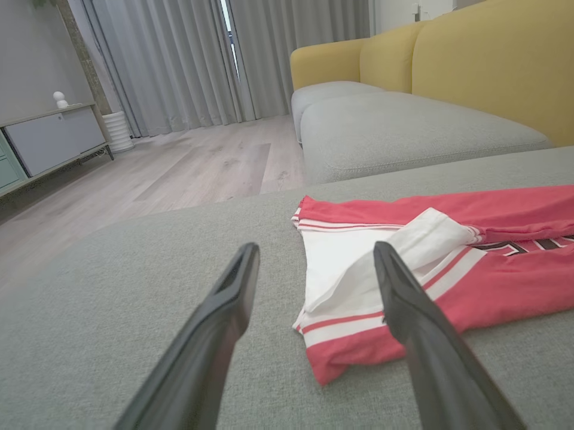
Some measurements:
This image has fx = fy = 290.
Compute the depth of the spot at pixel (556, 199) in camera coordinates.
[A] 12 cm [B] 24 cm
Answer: B
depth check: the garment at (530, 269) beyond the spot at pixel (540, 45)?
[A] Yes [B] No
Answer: B
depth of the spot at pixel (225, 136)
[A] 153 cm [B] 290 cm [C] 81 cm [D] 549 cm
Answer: B
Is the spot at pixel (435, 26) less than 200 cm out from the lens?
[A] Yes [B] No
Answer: A
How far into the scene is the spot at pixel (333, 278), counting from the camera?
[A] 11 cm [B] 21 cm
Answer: B
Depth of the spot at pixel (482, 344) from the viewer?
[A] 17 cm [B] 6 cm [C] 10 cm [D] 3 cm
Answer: A
